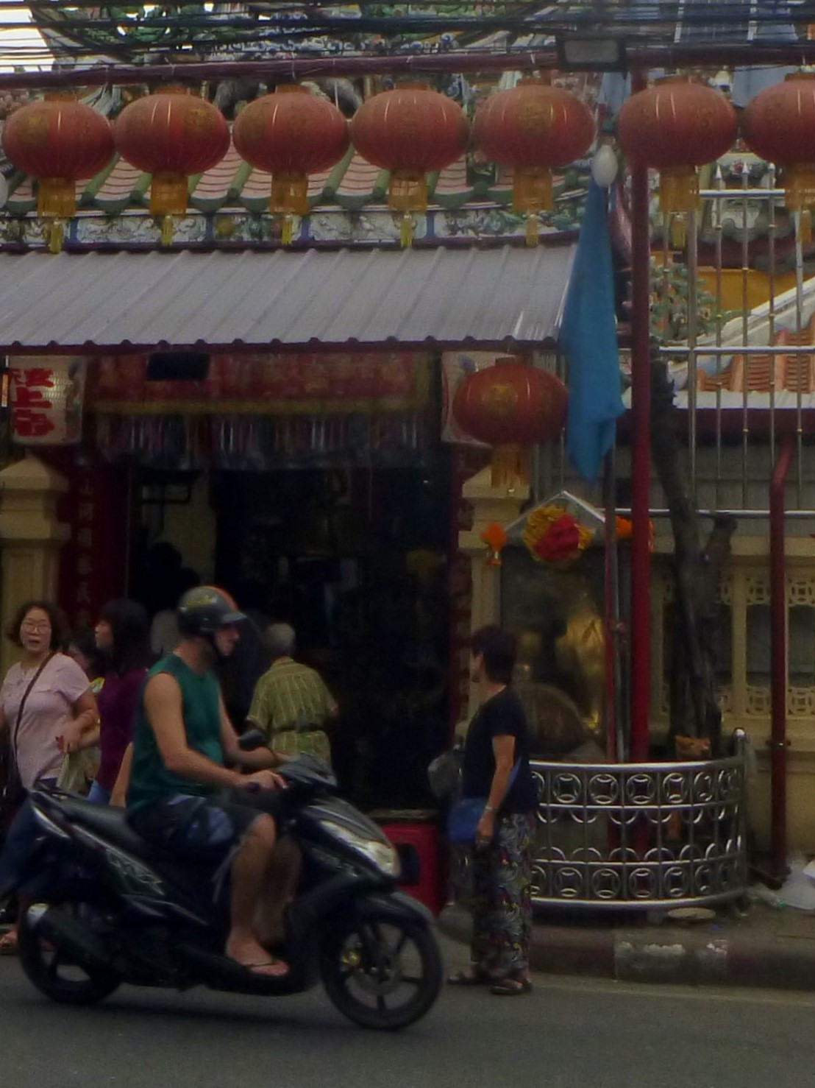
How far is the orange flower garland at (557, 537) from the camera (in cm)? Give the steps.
Edge pixels: (523, 534), (593, 534)
Real size ≈ 34.1 cm
Apparent size = 593 - 523 = 70 px
Focal length ≈ 1770 px
Depth = focal length · real size / apparent size = 1770 · 34.1 / 70 = 862.2 cm
